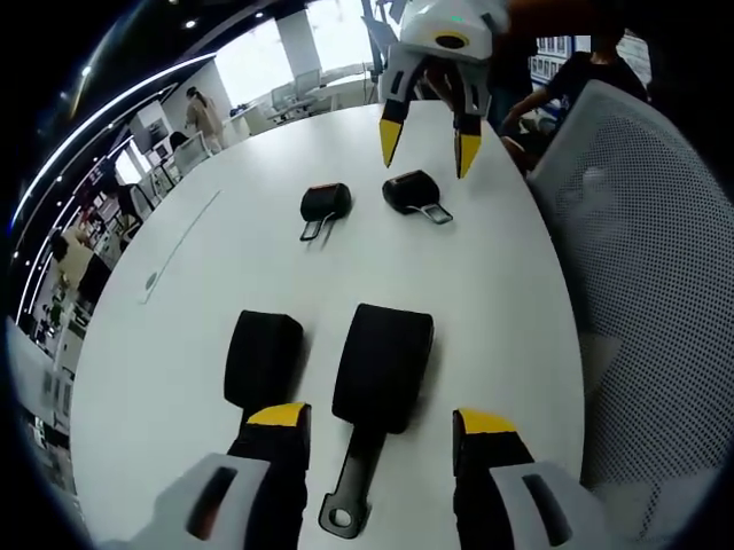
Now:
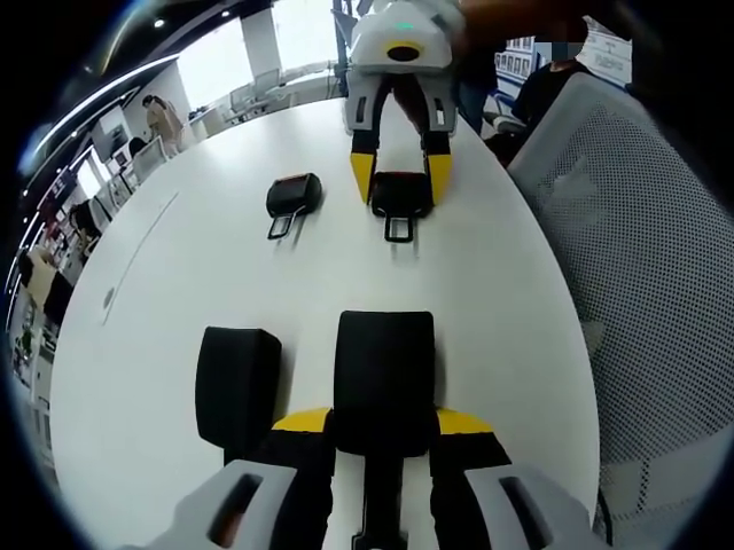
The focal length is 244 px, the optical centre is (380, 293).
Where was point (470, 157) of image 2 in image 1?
[495, 165]
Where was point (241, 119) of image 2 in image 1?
[283, 118]
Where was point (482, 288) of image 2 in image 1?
[486, 292]
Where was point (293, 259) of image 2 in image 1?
[321, 258]
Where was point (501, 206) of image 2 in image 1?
[518, 215]
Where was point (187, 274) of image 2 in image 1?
[228, 265]
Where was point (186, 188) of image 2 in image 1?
[229, 186]
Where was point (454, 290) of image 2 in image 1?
[459, 293]
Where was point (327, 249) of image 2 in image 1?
[351, 250]
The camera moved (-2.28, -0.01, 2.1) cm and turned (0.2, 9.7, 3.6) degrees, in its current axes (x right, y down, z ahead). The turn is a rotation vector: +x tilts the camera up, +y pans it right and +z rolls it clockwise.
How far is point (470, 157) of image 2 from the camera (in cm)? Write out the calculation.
In image 1: (495, 165)
Lens distortion: too large to triangulate
Depth by eye ≈ 26.5 cm
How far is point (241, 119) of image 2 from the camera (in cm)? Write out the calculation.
In image 1: (283, 118)
Lens distortion: too large to triangulate
Depth by eye ≈ 292.9 cm
